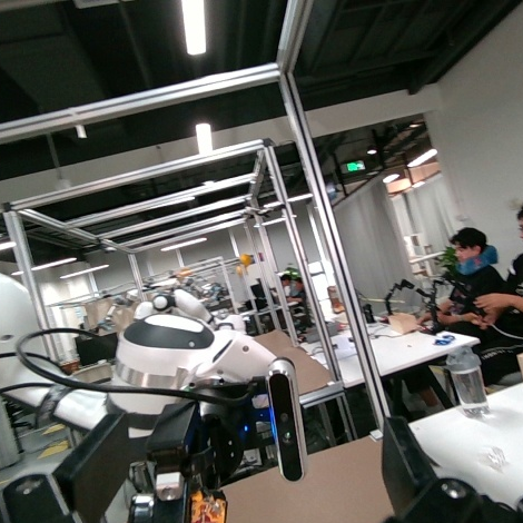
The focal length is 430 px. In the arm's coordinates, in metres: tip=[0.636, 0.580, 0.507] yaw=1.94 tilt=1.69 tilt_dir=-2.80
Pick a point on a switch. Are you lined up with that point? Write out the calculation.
Switch: pixel (205, 515)
Going straight down, the gripper lands: below the picture
Offset right in the picture ≈ -0.084 m
Offset up in the picture ≈ 0.162 m
Picture right, in the arm's axes = (cos(yaw), sin(yaw)) = (cos(1.94), sin(1.94)) = (-0.361, 0.933)
Picture up, in the arm's axes = (-sin(yaw), cos(yaw)) = (-0.933, -0.361)
Move = offset right × picture right + offset up × picture up = -0.084 × (-0.361, 0.933) + 0.162 × (-0.933, -0.361) = (-0.121, -0.137) m
Goal = tip + move = (0.636, 0.580) + (-0.121, -0.137) = (0.515, 0.443) m
Distance to move = √((-0.121)² + (-0.137)²) = 0.183 m
Lined up (within 0.02 m)? 0.183 ≥ 0.02, so no
